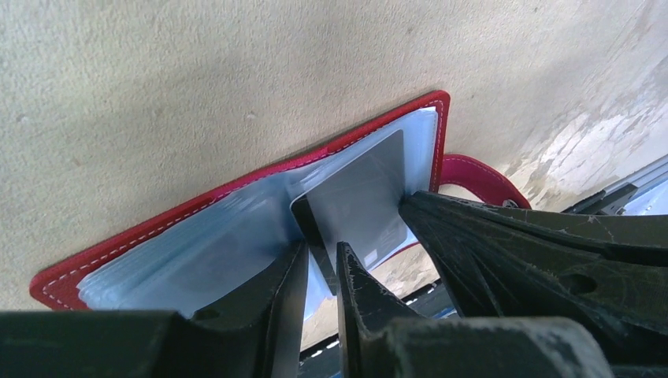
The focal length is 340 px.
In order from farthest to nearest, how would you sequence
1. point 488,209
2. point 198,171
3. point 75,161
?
1. point 488,209
2. point 198,171
3. point 75,161

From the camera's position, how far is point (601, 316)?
0.328ft

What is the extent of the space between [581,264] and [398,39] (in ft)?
0.315

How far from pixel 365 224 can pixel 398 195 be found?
21 millimetres

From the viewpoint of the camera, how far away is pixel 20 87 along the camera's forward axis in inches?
2.88

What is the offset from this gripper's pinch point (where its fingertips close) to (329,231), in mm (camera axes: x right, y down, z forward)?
(4, -6, 4)

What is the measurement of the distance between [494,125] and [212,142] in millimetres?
147

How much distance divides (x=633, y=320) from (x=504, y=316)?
1.99 inches

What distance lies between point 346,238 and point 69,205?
0.106 m

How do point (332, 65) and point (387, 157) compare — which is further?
point (387, 157)

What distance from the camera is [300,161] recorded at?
124mm

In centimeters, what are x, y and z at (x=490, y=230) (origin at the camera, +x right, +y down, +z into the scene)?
(5.9, 1.5, 13.2)

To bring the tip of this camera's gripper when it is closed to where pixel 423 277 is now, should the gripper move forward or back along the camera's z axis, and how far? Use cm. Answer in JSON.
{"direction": "forward", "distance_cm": 11.5}

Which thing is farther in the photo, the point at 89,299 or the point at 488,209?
the point at 488,209

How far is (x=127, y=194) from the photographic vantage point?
100 mm

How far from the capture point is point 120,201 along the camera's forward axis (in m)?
0.100

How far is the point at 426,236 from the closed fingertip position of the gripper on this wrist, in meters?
0.051

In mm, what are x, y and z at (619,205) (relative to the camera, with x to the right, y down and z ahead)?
(345, 16, 412)

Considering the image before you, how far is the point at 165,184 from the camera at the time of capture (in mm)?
105

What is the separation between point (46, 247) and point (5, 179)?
2.5 centimetres

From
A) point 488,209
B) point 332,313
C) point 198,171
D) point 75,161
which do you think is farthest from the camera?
point 332,313

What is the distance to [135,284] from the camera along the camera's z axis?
0.368 ft

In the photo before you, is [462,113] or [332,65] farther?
[462,113]

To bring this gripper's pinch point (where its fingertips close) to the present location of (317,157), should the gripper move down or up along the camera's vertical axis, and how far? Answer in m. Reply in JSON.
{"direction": "up", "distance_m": 0.037}

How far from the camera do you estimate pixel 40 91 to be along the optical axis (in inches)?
2.96

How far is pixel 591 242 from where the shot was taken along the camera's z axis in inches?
4.47

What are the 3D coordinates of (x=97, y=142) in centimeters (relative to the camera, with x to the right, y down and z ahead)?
(-6.3, -1.3, 8.7)
